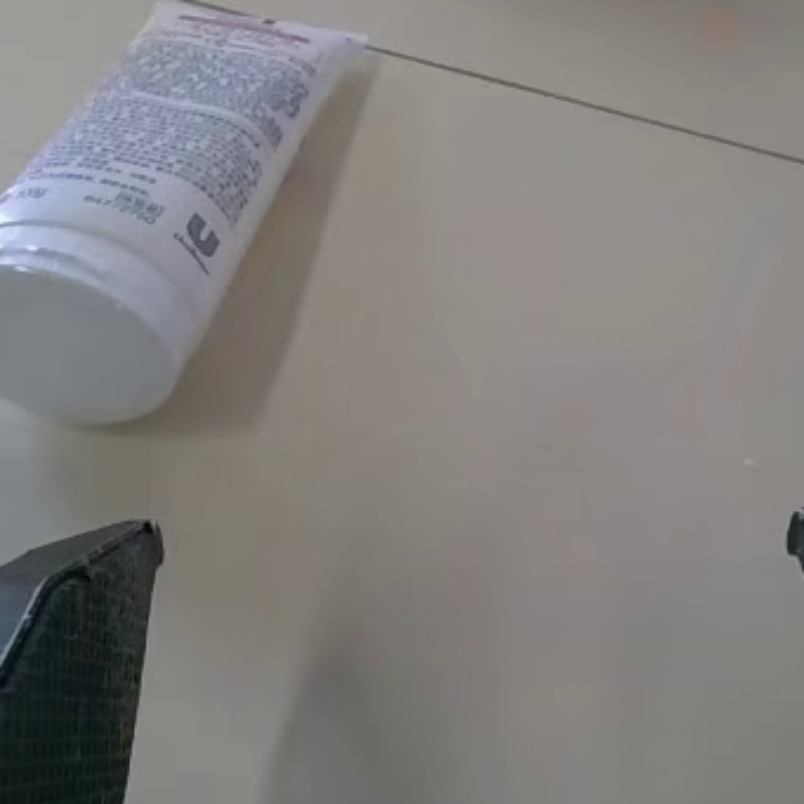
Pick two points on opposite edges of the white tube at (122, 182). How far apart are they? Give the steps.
Physical size ≈ 4.0 cm
Endpoints: (51, 141), (243, 253)
Apparent size = √((243 - 51)² + (253 - 141)²) = 222 px
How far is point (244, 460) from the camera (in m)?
0.166
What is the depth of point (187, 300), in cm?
15.9
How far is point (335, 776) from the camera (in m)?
0.130
